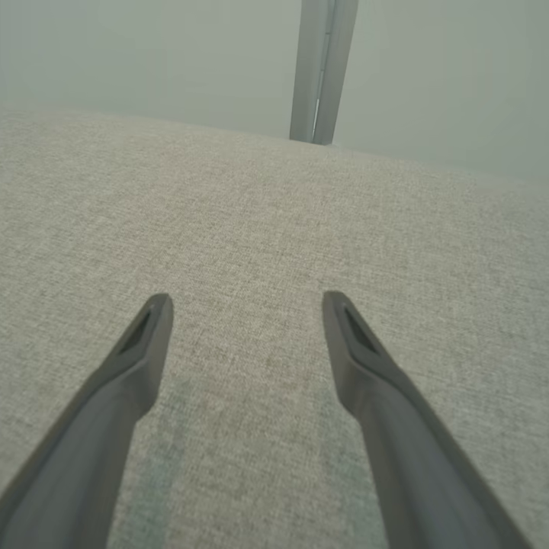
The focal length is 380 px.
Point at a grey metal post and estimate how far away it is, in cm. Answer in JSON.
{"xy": [316, 69], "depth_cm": 49.6}
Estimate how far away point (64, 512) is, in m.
0.06
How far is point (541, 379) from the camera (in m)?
0.13
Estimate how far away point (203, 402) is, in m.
0.12
